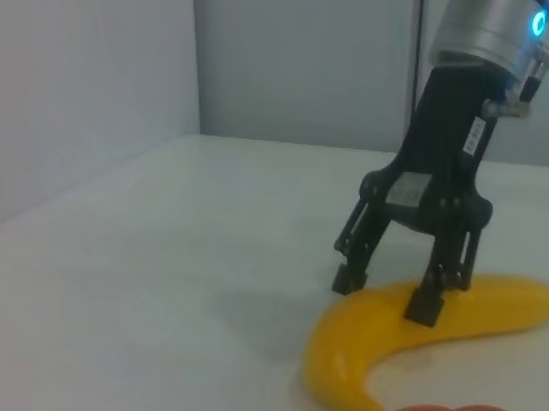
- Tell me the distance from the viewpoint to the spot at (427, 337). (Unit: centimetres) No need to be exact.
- 49 centimetres
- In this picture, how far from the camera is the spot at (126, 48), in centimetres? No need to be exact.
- 85 centimetres
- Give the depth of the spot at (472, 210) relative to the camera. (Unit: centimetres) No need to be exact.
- 47 centimetres
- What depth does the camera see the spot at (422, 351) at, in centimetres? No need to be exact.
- 50 centimetres
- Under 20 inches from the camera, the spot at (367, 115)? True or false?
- False
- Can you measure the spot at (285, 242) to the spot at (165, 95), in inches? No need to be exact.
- 13 inches
